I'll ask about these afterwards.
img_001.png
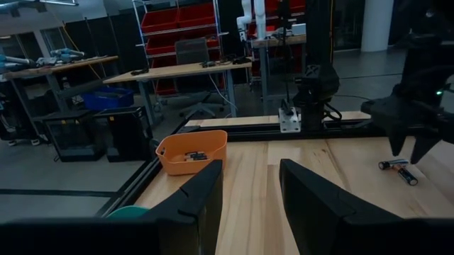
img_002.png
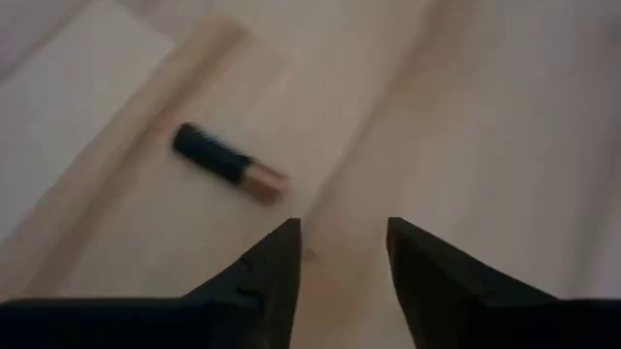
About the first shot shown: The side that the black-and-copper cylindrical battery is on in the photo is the right.
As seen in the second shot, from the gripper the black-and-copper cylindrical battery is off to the left.
